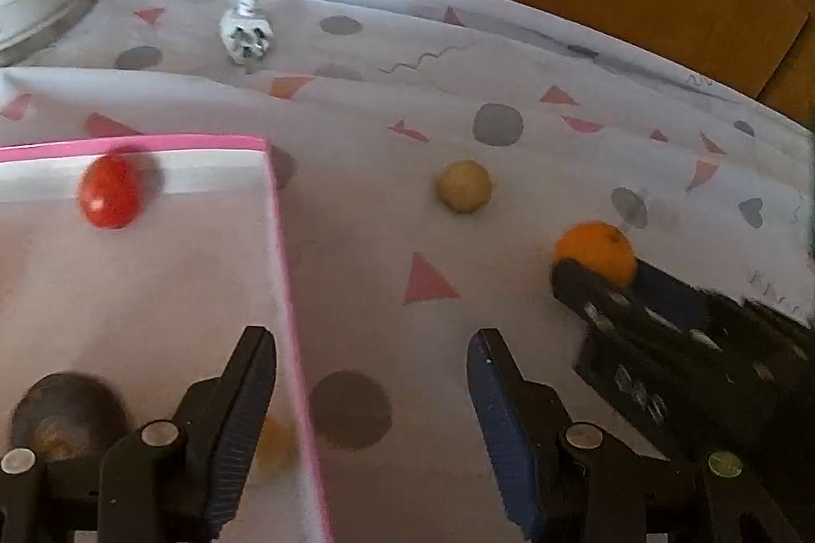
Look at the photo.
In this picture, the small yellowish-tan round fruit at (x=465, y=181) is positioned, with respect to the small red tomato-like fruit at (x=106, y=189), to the right.
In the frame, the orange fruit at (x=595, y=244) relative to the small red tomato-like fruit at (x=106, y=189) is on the right.
